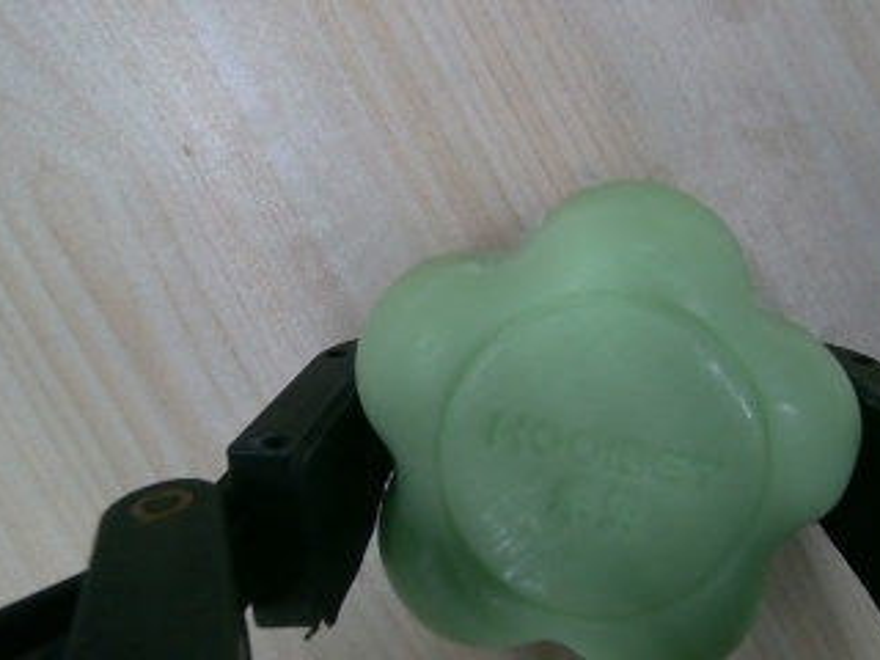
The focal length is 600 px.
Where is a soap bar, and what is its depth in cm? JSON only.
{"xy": [614, 419], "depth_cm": 6.4}
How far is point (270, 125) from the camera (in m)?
0.100
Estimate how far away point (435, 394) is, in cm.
6.8
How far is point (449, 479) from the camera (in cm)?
6.7
